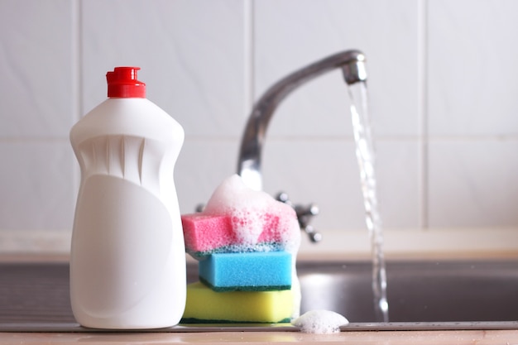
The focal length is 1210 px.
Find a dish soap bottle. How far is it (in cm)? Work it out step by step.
Position in the image: (127, 213)
Opposite edges: (125, 67), (127, 328)
Span in pixels = sqrt((127 - 125)**2 + (328 - 67)**2) = 261 px
Physical span ~ 20.6 cm
Depth = focal length * physical span / span in pixels = 1210 * 20.6 / 261 = 95.5 cm
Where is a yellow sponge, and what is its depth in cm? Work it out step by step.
Position in the image: (237, 305)
Opposite edges: (185, 304), (292, 307)
Span in pixels = sqrt((292 - 185)**2 + (307 - 304)**2) = 107 px
Physical span ~ 9.0 cm
Depth = focal length * physical span / span in pixels = 1210 * 9.0 / 107 = 101.8 cm
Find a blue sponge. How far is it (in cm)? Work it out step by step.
Position in the image: (247, 271)
Opposite edges: (199, 272), (290, 270)
Span in pixels = sqrt((290 - 199)**2 + (272 - 270)**2) = 91 px
Physical span ~ 7.6 cm
Depth = focal length * physical span / span in pixels = 1210 * 7.6 / 91 = 101.1 cm
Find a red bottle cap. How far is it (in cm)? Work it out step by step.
Position in the image: (125, 83)
Opposite edges: (106, 76), (145, 91)
Span in pixels = sqrt((145 - 106)**2 + (91 - 76)**2) = 42 px
Physical span ~ 3.4 cm
Depth = focal length * physical span / span in pixels = 1210 * 3.4 / 42 = 98.0 cm
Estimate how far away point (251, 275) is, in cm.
100.6
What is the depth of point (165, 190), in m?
0.97
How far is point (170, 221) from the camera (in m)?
0.96
